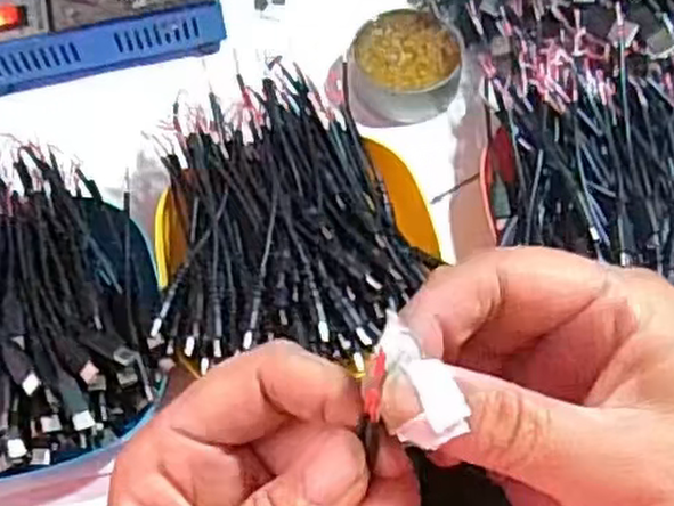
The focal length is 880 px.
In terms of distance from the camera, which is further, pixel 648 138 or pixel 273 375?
pixel 648 138

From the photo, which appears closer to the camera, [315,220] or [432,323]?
[432,323]

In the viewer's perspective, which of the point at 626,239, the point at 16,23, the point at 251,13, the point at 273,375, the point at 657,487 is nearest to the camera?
the point at 657,487

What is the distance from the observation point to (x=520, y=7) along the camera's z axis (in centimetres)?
48.5

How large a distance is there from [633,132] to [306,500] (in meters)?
0.31

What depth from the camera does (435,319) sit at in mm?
210

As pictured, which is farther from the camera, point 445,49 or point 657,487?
point 445,49

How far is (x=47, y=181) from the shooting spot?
0.45 meters

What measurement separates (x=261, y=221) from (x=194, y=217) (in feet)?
0.13

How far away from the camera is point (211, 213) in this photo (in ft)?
1.41

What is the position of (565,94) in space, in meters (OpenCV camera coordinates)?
(0.117, -0.081, 0.446)

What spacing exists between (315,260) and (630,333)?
0.21 m

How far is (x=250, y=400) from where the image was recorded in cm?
22.6

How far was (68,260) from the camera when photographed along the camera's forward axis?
0.43 metres

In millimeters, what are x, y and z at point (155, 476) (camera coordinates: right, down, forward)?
(-46, 57, 227)

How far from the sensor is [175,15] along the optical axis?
1.682ft

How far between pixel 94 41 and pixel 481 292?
361 mm

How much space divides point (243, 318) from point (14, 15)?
9.43 inches

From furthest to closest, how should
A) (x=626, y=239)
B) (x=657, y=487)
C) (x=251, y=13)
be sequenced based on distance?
(x=251, y=13)
(x=626, y=239)
(x=657, y=487)

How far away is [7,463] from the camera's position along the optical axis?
1.292 feet

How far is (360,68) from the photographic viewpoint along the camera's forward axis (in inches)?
20.01

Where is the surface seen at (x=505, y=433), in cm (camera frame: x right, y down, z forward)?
(3.8, 4.1, 19.8)

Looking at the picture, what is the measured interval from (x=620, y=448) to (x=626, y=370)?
0.02 m
